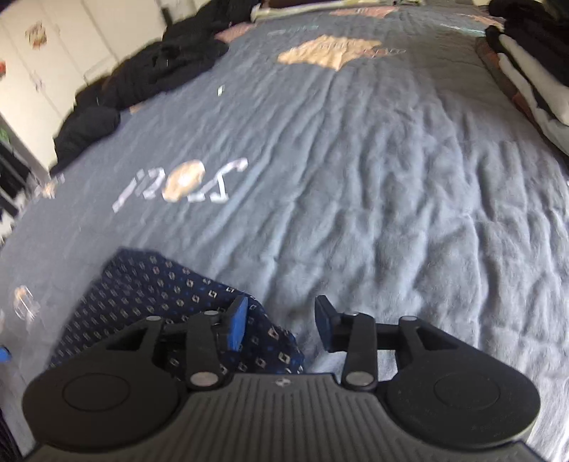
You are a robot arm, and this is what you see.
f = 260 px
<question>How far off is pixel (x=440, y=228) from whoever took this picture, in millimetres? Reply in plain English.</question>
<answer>From where the picture was taken, pixel (x=440, y=228) is about 173 millimetres away.</answer>
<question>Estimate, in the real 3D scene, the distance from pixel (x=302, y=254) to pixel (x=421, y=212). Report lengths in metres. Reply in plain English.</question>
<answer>The estimated distance from pixel (x=421, y=212) to pixel (x=302, y=254) is 0.10 metres.</answer>
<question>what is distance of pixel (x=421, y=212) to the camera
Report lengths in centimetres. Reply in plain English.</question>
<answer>The distance between the lens and pixel (x=421, y=212) is 19 centimetres.</answer>
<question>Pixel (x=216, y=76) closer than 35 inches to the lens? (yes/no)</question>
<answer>yes</answer>
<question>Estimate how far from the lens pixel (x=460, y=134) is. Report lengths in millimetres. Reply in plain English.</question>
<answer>The distance from the camera to pixel (x=460, y=134) is 214 millimetres.</answer>
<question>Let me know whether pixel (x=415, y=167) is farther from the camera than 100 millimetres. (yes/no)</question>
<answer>yes</answer>
